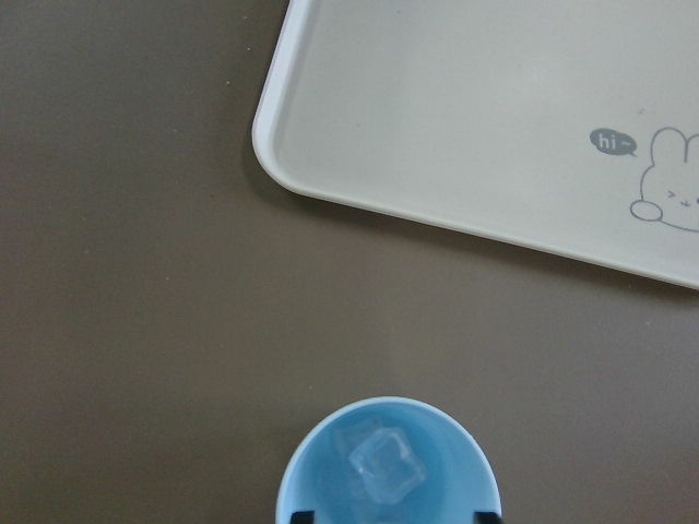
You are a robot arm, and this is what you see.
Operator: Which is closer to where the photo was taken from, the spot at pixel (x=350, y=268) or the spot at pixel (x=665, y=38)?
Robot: The spot at pixel (x=350, y=268)
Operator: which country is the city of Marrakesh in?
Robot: Morocco
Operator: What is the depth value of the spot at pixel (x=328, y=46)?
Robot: Around 0.299 m
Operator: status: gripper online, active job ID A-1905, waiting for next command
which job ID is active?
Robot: A-1905
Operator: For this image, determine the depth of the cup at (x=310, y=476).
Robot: Around 0.231 m
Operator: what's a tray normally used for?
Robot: It's used for carrying or holding things like food and drinks.
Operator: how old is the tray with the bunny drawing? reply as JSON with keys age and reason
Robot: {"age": null, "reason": "can't tell the tray's age from a photo"}
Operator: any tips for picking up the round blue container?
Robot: keep it upright, grip gently
